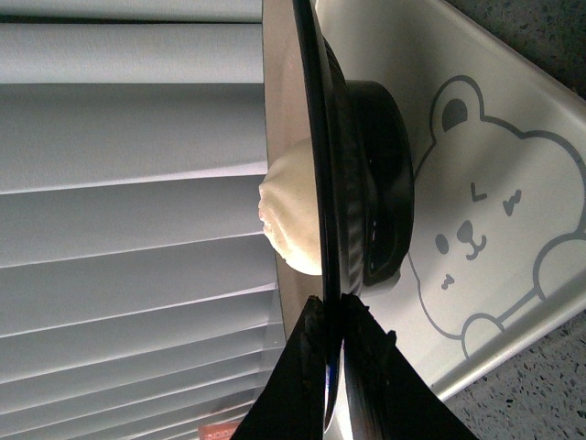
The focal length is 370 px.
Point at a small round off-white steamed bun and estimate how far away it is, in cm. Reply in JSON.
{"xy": [287, 206], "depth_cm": 15.9}
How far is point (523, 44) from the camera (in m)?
0.13
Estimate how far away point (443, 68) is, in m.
0.16
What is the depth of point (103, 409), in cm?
82.1
